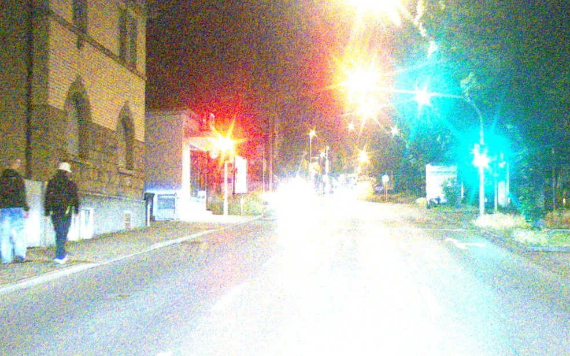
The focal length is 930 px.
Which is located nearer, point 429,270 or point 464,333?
point 464,333

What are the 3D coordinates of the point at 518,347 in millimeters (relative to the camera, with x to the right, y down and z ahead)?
(2285, 1583, 9047)

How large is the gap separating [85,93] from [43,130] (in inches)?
111

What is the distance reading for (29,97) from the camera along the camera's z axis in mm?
21471

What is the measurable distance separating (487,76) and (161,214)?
14883mm

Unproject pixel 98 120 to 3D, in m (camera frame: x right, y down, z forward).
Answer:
(-4.97, -1.46, 25.22)

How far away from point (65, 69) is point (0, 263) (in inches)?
246

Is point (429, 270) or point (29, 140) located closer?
point (429, 270)

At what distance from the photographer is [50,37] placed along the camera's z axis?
21534 mm

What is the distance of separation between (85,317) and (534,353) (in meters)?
5.21

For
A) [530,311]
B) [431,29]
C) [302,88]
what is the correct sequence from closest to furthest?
1. [530,311]
2. [431,29]
3. [302,88]

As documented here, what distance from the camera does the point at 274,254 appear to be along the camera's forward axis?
20.9 m

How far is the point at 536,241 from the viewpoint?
23342 millimetres

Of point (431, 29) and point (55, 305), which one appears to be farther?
point (431, 29)

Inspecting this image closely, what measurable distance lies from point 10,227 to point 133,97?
41.2 ft

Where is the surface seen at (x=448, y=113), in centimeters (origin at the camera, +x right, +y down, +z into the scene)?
(994, -373, 5617)

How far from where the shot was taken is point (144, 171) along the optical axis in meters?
30.2

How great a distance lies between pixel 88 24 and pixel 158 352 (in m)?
17.0

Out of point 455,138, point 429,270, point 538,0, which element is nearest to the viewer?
point 429,270

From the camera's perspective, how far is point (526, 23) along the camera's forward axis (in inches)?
1022

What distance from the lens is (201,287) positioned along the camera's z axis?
14.4 meters

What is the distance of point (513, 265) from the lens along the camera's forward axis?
18.7m

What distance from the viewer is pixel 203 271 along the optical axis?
1692 centimetres
